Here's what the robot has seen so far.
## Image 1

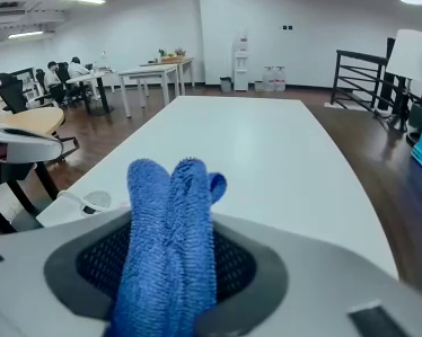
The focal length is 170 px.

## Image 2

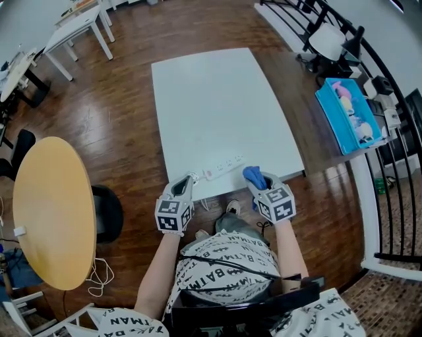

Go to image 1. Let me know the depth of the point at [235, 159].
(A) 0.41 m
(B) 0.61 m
(A)
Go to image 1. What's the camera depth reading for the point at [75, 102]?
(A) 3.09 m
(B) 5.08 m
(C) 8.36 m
(A)
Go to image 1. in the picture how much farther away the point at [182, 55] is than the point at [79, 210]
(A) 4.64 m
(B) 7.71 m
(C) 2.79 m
(C)
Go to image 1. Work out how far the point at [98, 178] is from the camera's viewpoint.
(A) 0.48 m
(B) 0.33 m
(B)
